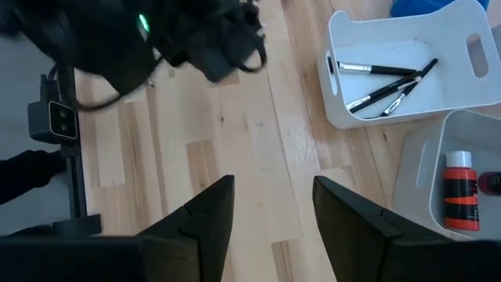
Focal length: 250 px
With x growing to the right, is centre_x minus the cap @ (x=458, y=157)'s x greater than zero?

no

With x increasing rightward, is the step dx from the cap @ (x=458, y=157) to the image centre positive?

no

